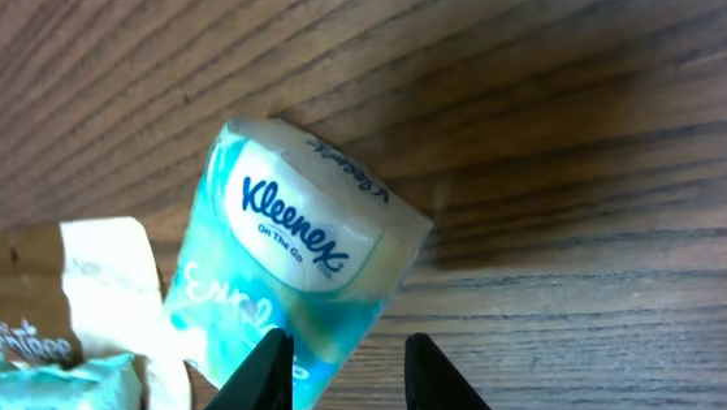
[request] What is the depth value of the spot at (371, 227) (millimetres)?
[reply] Roughly 93 millimetres.
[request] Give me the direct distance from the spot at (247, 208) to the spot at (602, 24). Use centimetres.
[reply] approx 8.3 centimetres
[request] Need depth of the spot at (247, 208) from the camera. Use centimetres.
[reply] Somewhere near 9.6 centimetres.
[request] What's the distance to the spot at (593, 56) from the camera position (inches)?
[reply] 3.3 inches, roughly.
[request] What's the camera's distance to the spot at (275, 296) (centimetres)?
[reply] It's about 9.8 centimetres away.
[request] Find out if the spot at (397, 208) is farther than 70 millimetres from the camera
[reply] yes
